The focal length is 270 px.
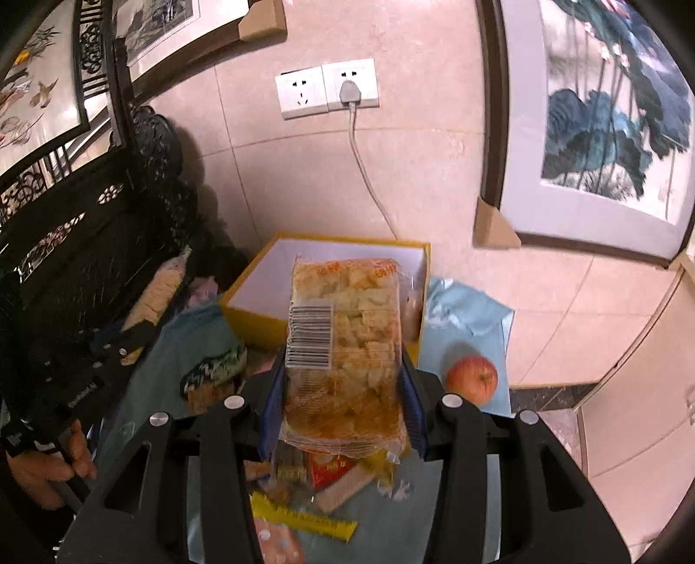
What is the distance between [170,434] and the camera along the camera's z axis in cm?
5.5

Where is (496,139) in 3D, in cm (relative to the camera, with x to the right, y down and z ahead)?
(23.0, -22.0, 31.4)

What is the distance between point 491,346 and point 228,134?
65.1cm

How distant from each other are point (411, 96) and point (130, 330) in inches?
18.40

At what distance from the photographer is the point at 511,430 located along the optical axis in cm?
6.0

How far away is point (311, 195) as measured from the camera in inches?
19.87

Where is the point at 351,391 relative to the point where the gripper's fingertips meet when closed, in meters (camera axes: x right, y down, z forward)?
(0.001, 0.004, -0.034)

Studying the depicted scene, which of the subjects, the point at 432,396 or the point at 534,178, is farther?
the point at 534,178

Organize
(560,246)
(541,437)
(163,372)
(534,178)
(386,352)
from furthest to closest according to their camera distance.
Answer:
1. (163,372)
2. (560,246)
3. (534,178)
4. (386,352)
5. (541,437)

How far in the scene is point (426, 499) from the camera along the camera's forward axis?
0.255m

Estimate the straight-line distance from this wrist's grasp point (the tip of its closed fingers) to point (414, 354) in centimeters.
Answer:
22.3

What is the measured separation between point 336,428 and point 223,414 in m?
0.044

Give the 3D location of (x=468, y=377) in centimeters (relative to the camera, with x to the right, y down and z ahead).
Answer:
(16.8, 12.7, 32.1)

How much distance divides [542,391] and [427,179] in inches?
37.47

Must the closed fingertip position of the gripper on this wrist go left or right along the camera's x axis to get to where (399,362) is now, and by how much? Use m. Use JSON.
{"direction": "right", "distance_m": 0.020}

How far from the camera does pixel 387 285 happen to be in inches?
4.26

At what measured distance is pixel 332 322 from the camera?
10.4 cm

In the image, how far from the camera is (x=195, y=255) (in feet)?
1.884

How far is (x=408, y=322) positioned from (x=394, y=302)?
327 mm

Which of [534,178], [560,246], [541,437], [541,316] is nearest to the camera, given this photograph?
[541,437]

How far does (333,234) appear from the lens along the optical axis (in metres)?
0.556

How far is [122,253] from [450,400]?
0.625 m

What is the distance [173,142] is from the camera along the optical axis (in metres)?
0.382

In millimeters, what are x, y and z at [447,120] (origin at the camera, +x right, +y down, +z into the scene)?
(166, -263, 350)

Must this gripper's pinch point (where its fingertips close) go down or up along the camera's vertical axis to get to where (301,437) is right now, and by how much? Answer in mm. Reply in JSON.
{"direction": "down", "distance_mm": 24}

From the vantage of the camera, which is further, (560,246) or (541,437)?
(560,246)
